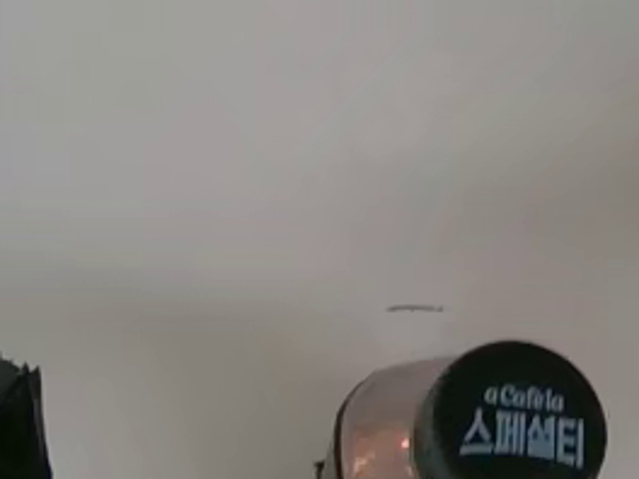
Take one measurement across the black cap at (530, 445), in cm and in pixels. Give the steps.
True span ≈ 3.9 cm
Edge pixels: (428, 395), (595, 478)
Span in the image = √((595 − 428)² + (478 − 395)²) = 186 px
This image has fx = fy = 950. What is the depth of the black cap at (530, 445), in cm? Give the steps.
Depth = focal length × true span / span in the image = 950 × 3.9 / 186 = 19.9 cm
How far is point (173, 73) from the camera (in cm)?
40.4
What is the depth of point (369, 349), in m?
0.37
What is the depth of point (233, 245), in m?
0.38
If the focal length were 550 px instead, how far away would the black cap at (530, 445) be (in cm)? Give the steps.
Depth = focal length × true span / span in the image = 550 × 3.9 / 186 = 11.5 cm
